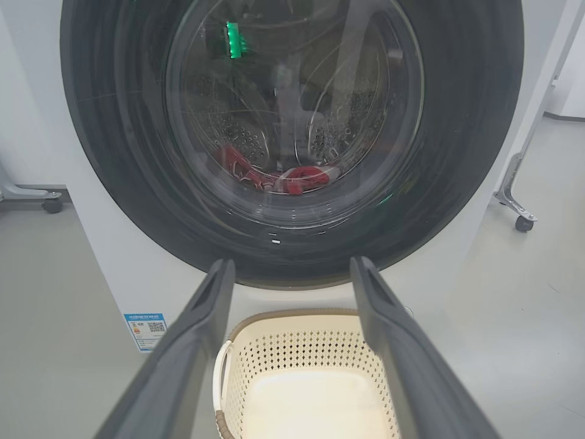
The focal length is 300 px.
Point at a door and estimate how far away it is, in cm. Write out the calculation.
Position in the image: (464, 153)
Edge pixels: (81, 144), (501, 144)
Apparent size = 501 − 81 = 420 px
Physical size ≈ 45.5 cm
Distance = focal length × physical size ÷ apparent size = 300 × 45.5 ÷ 420 = 32.5 cm
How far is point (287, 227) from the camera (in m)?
0.41
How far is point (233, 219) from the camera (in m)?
0.40
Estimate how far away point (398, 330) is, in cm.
6.7
